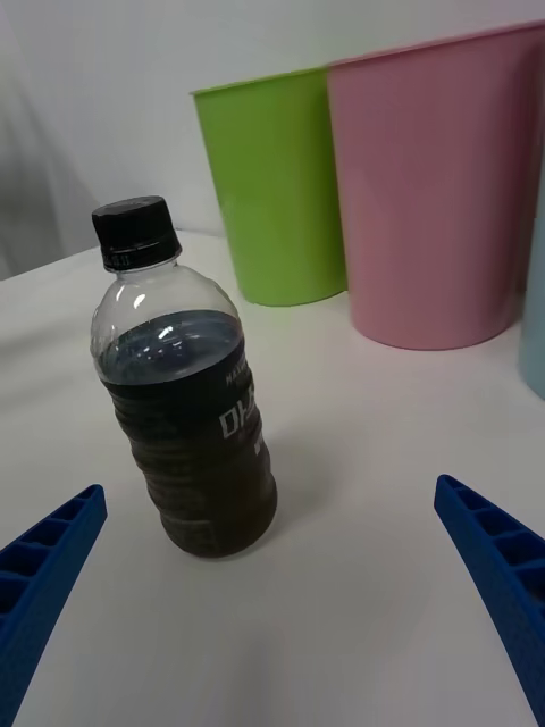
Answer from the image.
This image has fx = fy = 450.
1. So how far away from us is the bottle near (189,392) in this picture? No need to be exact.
18 centimeters
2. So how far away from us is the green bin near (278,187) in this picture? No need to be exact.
44 centimeters
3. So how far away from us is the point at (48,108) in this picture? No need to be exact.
107 centimeters
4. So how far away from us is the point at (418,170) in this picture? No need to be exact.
31 centimeters
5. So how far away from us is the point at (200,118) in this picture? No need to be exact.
44 centimeters
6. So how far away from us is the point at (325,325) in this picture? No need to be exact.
46 centimeters
